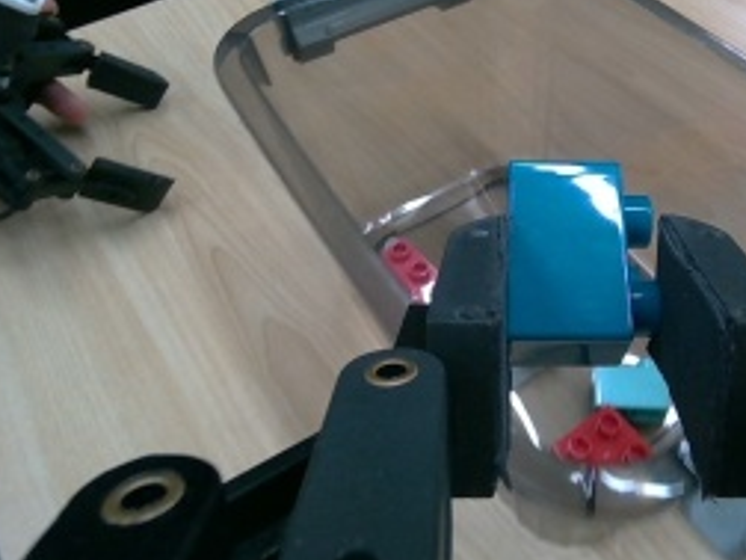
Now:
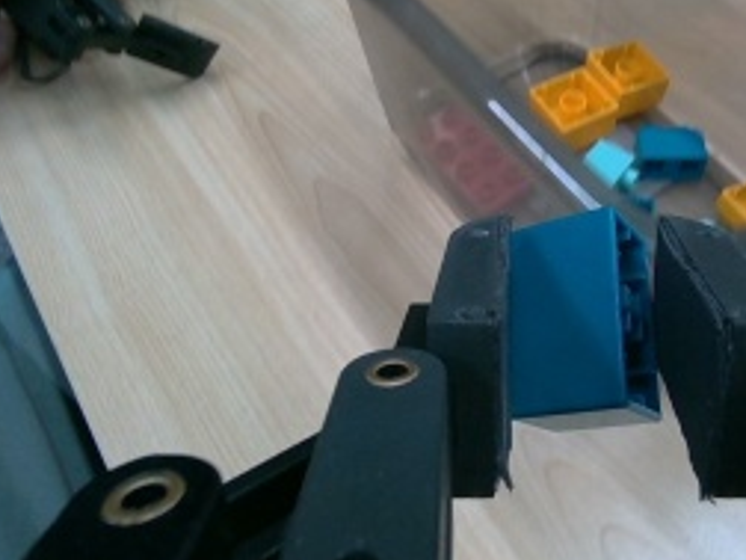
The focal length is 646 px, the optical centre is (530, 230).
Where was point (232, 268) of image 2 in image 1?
[175, 419]
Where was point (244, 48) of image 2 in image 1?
[200, 178]
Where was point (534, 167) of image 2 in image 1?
hidden
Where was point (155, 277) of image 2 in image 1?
[96, 431]
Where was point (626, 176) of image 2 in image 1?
hidden
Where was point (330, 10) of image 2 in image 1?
hidden
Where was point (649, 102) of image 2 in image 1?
hidden
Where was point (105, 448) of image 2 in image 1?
out of view
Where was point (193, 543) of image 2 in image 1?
on the gripper
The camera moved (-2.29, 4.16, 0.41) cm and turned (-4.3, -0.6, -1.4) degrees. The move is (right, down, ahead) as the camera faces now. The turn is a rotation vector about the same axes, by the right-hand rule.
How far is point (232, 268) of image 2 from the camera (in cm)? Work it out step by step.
Same point in image 1: (175, 419)
Lens distortion: small
Corrected for the turn = (175, 419) rotated by (4.3, 0.6, 1.4) degrees = (186, 358)
Shift in y = 358 − 268 = 90 px
Pixels from centre = 358 − 230 = 128 px
Depth = (focal length × move down − pixels from centre × move ahead) ÷ shift = (646 × 4.16 − 128 × 0.41) ÷ 90 = (2687.36 − 52.48) ÷ 90 = 2634.88 ÷ 90 = 29.3 cm
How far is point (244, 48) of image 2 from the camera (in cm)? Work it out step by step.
Same point in image 1: (200, 178)
Lens distortion: small
Corrected for the turn = (200, 178) rotated by (4.3, 0.6, 1.4) degrees = (207, 121)
Shift in y = 121 − 48 = 73 px
Pixels from centre = 121 − 230 = -109 px
Depth = (focal length × move down − pixels from centre × move ahead) ÷ shift = (646 × 4.16 − (-109) × 0.41) ÷ 73 = (2687.36 − (-44.69)) ÷ 73 = 2732.05 ÷ 73 = 37.4 cm
